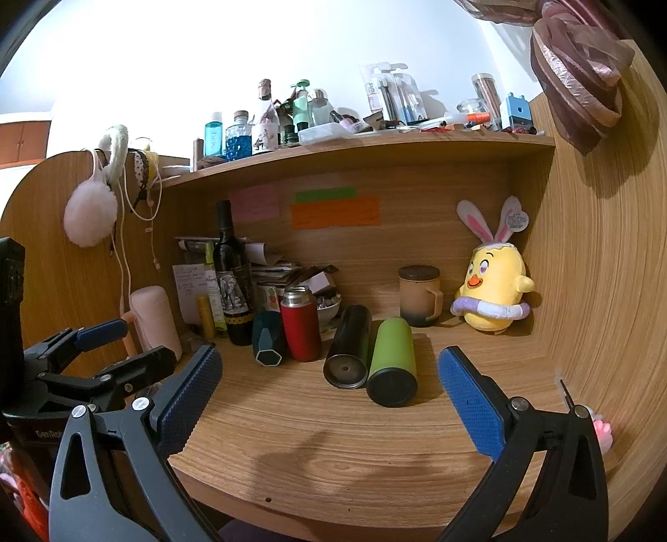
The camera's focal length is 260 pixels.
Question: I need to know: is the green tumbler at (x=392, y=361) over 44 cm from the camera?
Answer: Nope.

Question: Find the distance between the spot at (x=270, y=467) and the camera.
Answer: 21.9 cm.

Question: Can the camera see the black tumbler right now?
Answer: Yep.

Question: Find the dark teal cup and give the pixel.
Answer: (x=269, y=338)

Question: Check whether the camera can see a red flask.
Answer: Yep.

